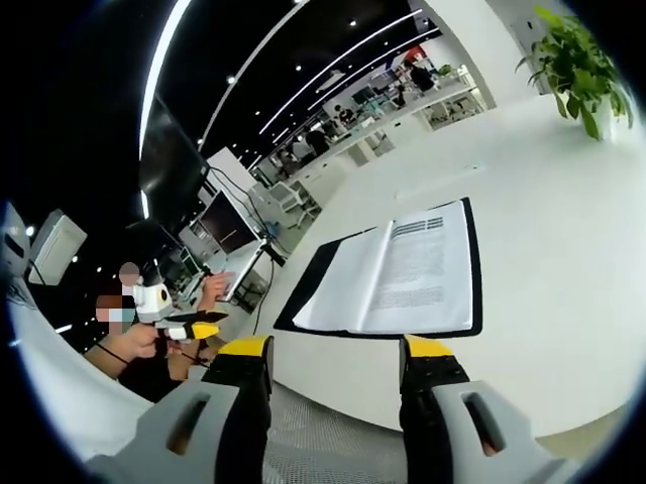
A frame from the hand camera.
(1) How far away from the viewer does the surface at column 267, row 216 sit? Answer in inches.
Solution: 154.8 inches
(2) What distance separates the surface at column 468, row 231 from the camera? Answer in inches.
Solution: 13.2 inches
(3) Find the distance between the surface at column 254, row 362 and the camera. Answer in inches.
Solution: 3.1 inches
